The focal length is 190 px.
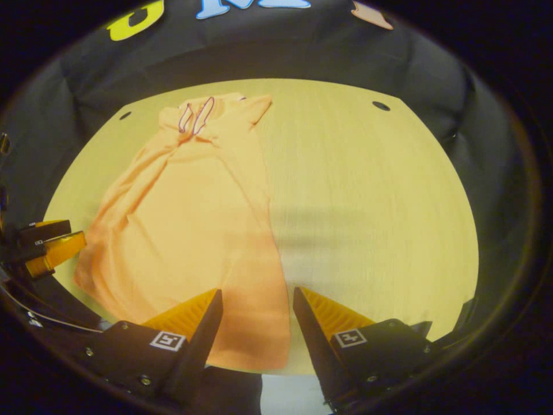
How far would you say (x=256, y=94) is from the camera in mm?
409

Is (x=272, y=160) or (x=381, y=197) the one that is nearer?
(x=381, y=197)

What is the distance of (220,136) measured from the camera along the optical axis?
0.29 metres

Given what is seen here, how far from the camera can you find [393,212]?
0.22 m

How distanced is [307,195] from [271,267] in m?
0.11

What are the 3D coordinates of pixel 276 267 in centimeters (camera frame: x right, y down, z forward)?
(0.1, 7.1, 18.7)

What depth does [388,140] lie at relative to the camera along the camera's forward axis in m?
0.30

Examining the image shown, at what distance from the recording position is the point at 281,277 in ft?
0.59

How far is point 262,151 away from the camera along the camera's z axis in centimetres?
27.5

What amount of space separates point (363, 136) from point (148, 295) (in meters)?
0.44

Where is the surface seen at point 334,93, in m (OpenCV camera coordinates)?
(0.177, -0.370, 0.417)

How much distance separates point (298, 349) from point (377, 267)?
0.14 m

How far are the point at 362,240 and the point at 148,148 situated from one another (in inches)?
16.17

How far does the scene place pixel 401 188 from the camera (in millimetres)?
240

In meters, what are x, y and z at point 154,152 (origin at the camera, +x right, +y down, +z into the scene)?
(-0.222, -0.119, 0.272)

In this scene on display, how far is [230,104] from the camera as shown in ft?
1.18

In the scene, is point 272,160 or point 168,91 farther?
point 168,91

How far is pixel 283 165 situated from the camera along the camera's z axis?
0.26 metres

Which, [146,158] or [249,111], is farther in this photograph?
[249,111]

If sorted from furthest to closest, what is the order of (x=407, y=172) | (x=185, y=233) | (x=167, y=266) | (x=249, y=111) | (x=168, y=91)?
(x=168, y=91)
(x=249, y=111)
(x=407, y=172)
(x=185, y=233)
(x=167, y=266)

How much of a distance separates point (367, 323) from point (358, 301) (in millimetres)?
100

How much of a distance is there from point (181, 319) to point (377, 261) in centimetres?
20.6

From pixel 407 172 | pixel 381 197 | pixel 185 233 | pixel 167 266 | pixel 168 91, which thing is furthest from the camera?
pixel 168 91
